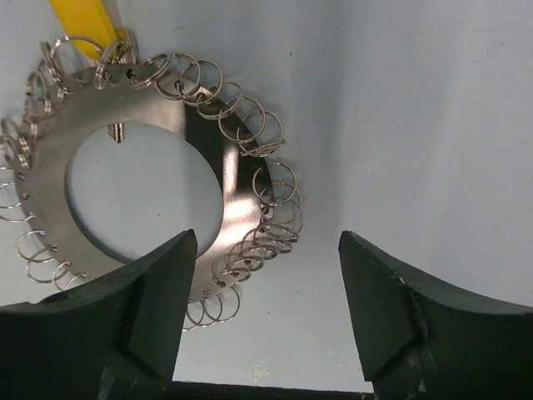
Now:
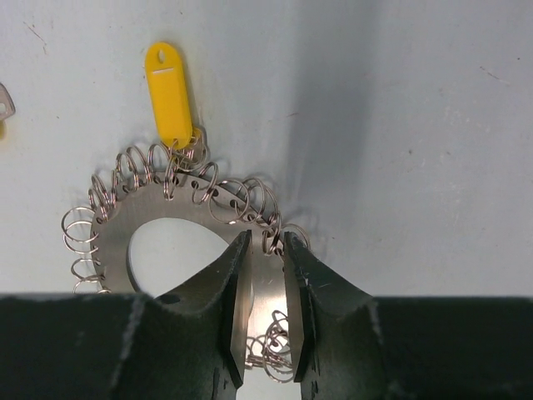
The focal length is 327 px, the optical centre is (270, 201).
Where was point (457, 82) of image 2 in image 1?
out of view
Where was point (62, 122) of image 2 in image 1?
out of view
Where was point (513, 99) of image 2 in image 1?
out of view
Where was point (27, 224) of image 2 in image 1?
out of view
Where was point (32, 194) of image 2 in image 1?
out of view
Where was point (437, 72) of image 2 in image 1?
out of view
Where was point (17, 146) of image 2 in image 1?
out of view
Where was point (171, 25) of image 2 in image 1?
out of view
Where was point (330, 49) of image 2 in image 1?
out of view
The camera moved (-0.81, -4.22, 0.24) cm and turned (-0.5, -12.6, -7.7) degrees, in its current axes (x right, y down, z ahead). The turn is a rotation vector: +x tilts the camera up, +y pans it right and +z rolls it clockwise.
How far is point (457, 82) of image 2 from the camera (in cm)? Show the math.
Same point in image 1: out of view, so can't triangulate
Estimated depth ~ 12.3 cm
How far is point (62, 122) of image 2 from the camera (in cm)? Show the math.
Same point in image 1: out of view, so can't triangulate
Estimated depth ~ 18.5 cm
